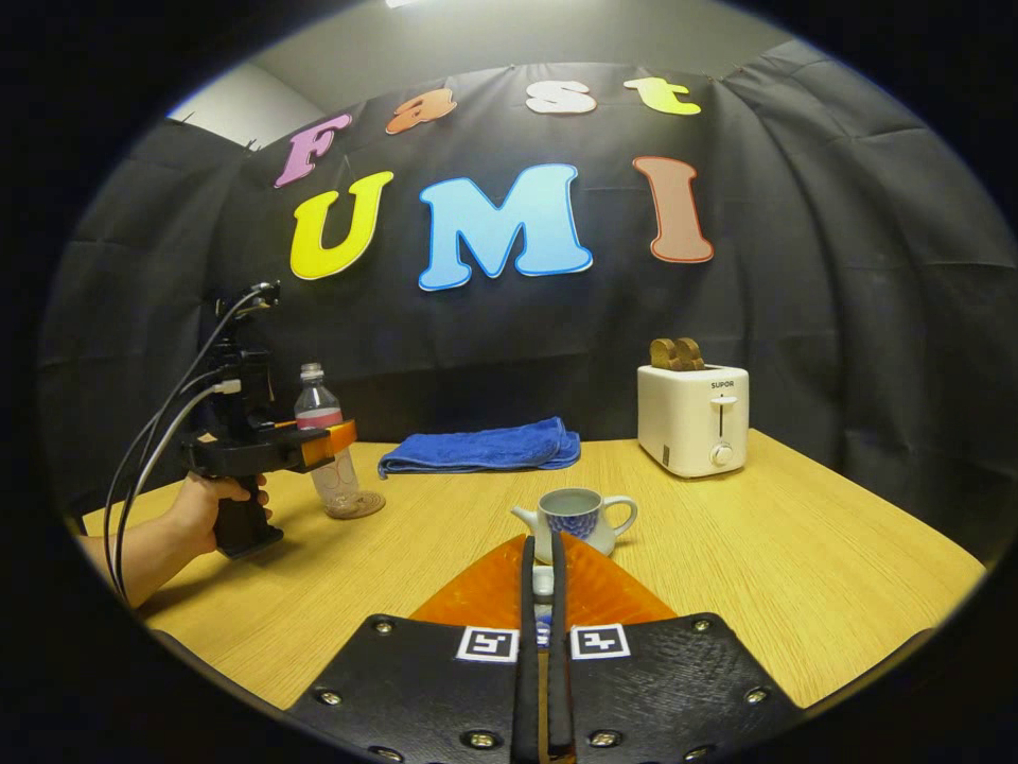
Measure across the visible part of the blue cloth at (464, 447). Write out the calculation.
Actual size ≈ 34.7 cm
Edges: (389, 452), (579, 441)
Size in pixels = √((579 − 389)² + (452 − 441)²) = 190 px
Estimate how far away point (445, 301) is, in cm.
66.0
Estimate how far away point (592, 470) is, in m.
0.514
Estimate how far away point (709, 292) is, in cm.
61.4
